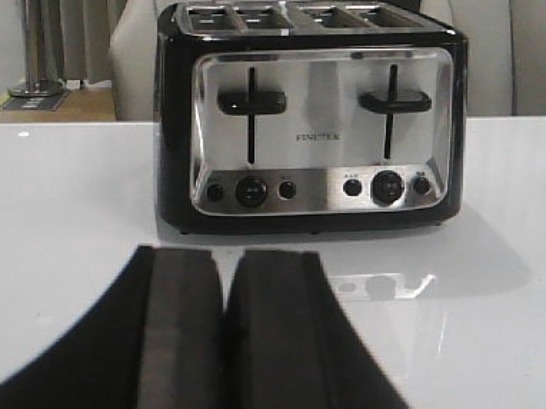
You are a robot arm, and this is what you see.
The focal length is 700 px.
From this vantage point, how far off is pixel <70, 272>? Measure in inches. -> Looks like 21.7 inches.
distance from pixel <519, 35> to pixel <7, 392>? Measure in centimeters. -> 153.2 centimeters or so.
